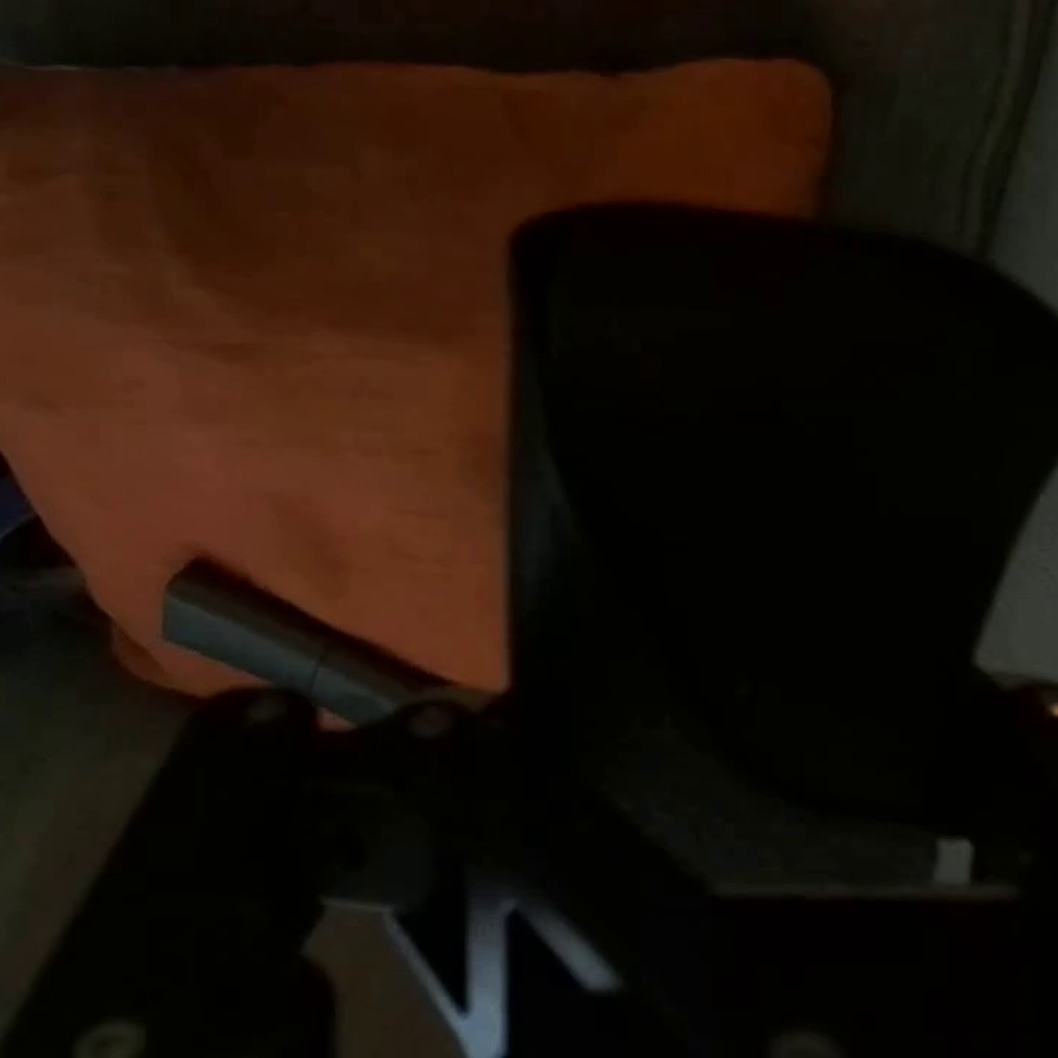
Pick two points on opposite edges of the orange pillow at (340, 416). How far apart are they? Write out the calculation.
Actual size ≈ 24.1 cm
Edges: (337, 627), (347, 65)
Apparent size = √((347 - 337)² + (627 - 65)²) = 562 px
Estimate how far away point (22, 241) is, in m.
0.449
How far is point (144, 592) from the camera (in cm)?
53.6
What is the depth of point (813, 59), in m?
0.441
